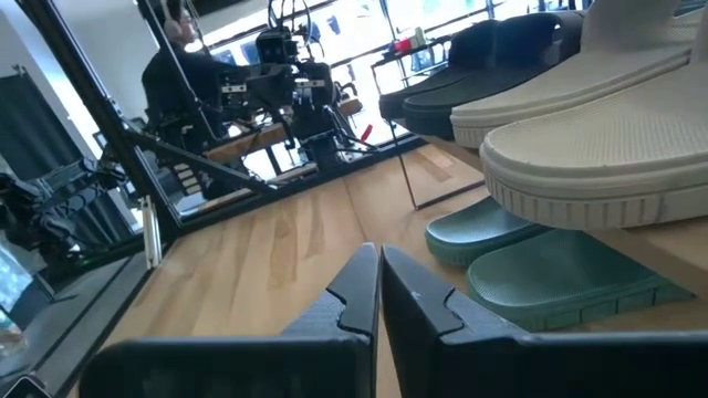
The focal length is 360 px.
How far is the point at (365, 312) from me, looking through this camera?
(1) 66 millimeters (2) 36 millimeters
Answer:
(1)
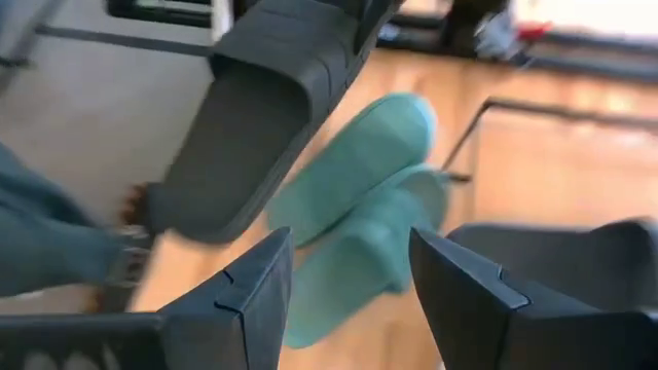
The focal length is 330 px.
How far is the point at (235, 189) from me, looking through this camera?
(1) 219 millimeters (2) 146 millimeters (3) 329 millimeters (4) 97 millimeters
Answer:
(1)
